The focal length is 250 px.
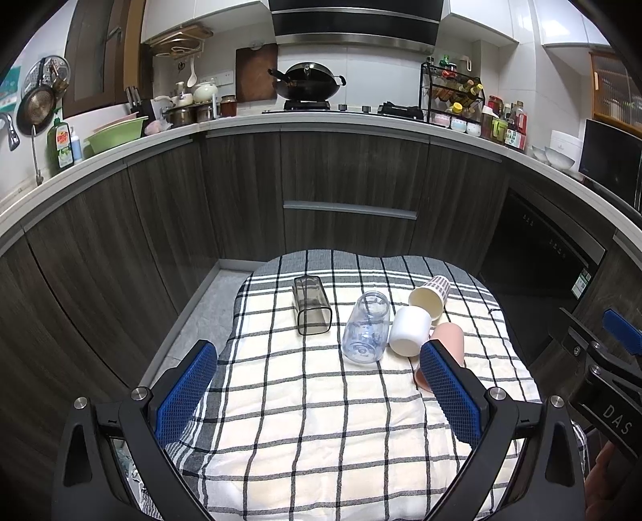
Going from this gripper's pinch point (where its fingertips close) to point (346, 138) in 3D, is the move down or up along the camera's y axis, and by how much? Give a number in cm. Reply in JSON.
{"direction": "up", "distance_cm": 55.6}

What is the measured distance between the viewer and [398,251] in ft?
3.700

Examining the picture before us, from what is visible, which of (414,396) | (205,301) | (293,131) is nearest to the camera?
(414,396)

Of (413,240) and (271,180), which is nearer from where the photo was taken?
(271,180)

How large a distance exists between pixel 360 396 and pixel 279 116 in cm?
94.5

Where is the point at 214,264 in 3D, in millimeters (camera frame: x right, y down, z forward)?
(-559, -45, 1251)

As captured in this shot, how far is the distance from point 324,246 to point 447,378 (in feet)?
3.622

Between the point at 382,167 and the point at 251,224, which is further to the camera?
the point at 251,224

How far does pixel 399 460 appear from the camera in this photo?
245 mm

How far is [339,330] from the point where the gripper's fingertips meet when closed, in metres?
0.319

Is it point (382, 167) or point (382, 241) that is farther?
point (382, 241)

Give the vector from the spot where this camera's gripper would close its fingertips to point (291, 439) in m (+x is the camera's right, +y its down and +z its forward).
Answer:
(-0.036, 0.190, 0.144)

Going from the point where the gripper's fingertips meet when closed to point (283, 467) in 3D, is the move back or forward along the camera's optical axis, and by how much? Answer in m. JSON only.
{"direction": "forward", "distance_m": 0.111}

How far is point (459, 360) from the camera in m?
0.304

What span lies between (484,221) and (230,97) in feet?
5.040

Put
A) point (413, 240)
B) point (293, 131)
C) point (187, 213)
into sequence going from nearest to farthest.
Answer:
point (293, 131), point (187, 213), point (413, 240)

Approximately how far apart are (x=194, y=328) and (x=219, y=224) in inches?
20.84

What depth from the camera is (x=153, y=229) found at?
73.6 centimetres

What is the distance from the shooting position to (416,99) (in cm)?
111.3

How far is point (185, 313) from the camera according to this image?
1011 mm

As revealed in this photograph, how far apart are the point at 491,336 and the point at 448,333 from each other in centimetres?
16.6

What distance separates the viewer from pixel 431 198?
946 mm

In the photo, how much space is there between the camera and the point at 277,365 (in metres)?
0.374

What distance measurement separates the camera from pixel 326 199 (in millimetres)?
1028

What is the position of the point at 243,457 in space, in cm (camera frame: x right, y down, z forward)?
(-9.8, 24.4, 24.6)

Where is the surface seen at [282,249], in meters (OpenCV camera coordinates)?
(-0.178, -0.113, 1.218)

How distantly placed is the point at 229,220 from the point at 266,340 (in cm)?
89.2
